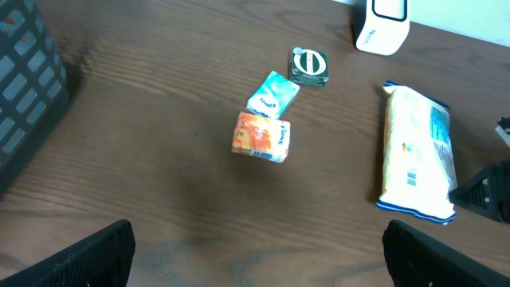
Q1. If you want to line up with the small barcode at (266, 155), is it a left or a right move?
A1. Right, that's it.

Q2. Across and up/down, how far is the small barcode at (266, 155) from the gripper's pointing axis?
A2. Move the gripper 1.3 cm to the right and 9.4 cm down.

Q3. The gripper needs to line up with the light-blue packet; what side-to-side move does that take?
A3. Around 2.4 cm to the right.

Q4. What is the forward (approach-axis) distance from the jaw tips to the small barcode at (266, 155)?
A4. Looks like 23.4 cm.

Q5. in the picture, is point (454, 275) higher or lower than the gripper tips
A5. Point (454, 275) is lower in the picture.

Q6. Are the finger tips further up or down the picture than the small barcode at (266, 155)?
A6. In the picture, the finger tips appear further down.

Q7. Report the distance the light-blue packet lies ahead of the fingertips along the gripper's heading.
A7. Around 29.9 cm forward.

